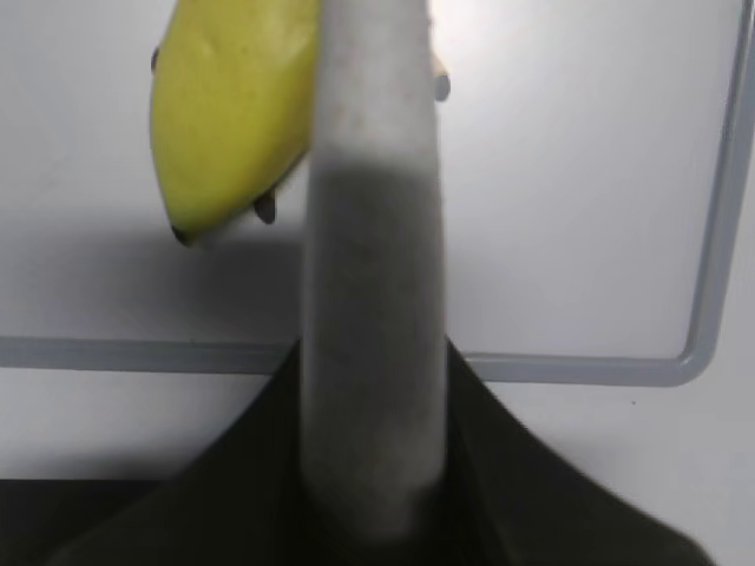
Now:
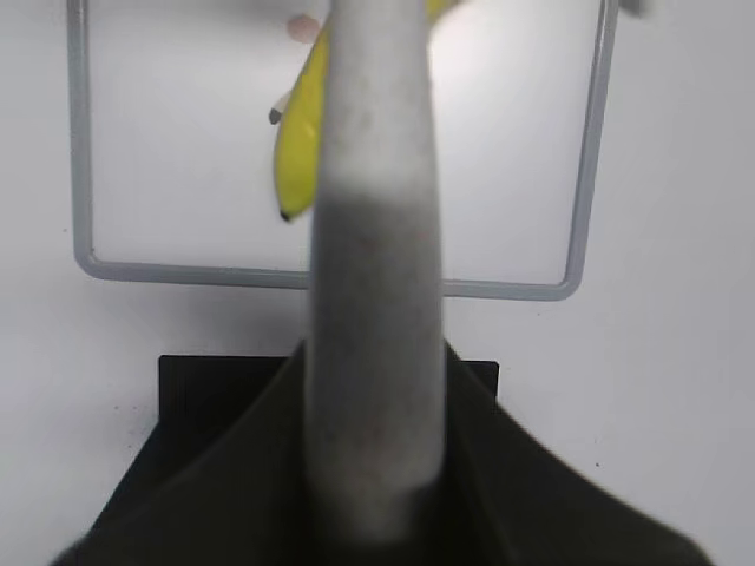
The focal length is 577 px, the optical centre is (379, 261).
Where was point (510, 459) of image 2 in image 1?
on the gripper
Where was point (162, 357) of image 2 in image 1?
out of view
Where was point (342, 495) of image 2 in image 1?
moved
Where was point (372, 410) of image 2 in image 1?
moved
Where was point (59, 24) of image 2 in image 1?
out of view
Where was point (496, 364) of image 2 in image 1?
hidden
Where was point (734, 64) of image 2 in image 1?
out of view
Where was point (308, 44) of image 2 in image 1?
out of view
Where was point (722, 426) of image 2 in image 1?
out of view
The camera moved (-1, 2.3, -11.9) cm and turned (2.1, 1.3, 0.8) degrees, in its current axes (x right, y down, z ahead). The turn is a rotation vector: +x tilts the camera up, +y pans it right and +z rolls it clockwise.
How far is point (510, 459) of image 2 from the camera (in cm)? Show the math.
Match in image 1: it moves with the camera, so can't triangulate
Depth by eye ≈ 7.5 cm
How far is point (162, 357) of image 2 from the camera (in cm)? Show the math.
Match in image 1: out of view, so can't triangulate
Depth by eye ≈ 26.6 cm
